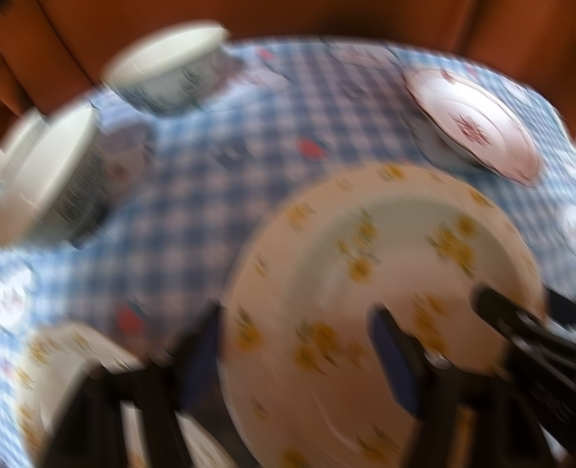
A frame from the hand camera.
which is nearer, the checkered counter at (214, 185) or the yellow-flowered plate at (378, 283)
The yellow-flowered plate.
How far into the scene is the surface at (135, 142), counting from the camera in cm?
~20.4 cm.
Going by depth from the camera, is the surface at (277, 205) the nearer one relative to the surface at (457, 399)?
No.
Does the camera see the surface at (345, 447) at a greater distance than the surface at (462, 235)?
No.
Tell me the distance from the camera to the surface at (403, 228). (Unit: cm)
~13.6 cm.
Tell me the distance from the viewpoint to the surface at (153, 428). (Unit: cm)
~4.3 cm.
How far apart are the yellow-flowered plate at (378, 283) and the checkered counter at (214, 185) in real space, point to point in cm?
~13.0 cm.
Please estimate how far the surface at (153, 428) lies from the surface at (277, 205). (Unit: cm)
~14.5 cm.
